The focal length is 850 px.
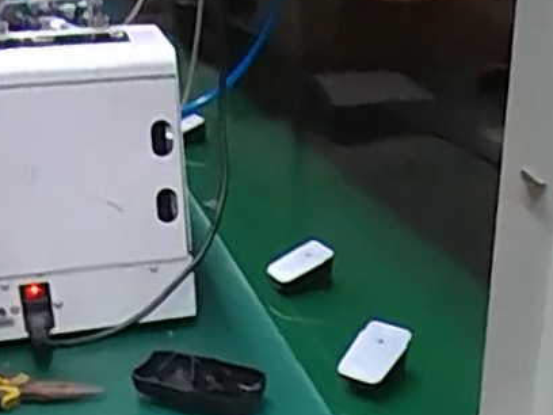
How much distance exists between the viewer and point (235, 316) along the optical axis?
890 millimetres

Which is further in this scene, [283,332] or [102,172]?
[283,332]

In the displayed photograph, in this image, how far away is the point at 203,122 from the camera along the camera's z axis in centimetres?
153.5

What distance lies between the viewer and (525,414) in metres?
0.42

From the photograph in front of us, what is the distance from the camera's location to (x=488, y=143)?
1.56m

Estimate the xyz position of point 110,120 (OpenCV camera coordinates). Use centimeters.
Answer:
(-15.1, -8.0, 77.9)

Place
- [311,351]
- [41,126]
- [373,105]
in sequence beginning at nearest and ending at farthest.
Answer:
[41,126], [311,351], [373,105]

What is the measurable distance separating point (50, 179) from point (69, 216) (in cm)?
3.9

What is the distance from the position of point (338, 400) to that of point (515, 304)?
411 millimetres

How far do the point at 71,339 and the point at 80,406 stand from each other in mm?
88

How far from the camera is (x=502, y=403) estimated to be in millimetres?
425

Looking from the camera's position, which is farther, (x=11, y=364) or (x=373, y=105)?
(x=373, y=105)

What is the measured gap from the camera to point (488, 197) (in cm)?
167.1

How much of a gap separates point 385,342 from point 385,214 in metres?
0.68

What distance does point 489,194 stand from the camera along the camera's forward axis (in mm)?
1666

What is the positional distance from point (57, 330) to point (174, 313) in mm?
113

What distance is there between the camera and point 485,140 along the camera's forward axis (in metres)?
1.56

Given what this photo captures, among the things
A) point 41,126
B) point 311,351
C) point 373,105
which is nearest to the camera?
point 41,126

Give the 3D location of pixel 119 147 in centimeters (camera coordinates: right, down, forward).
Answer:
(-14.5, -5.6, 79.0)

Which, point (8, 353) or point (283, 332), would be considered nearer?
point (8, 353)

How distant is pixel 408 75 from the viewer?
1.83m

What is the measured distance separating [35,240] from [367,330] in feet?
1.06

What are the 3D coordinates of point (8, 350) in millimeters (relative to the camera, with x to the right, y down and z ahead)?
(-249, 133, 787)
